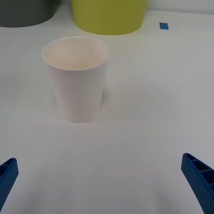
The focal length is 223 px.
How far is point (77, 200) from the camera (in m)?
0.196
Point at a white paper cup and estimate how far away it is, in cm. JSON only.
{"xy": [76, 77], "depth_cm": 21.2}
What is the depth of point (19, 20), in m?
0.462
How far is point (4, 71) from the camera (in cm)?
34.7
